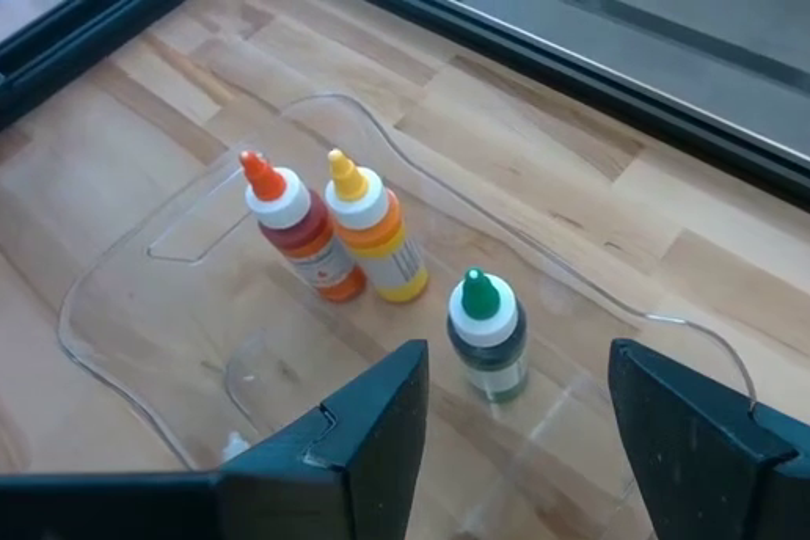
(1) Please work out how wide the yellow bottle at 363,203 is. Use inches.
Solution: 1.3 inches
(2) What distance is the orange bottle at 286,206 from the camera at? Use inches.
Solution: 9.5 inches
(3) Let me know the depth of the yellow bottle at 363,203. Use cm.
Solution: 23.6 centimetres
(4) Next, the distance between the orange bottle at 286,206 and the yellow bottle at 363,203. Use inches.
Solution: 1.5 inches
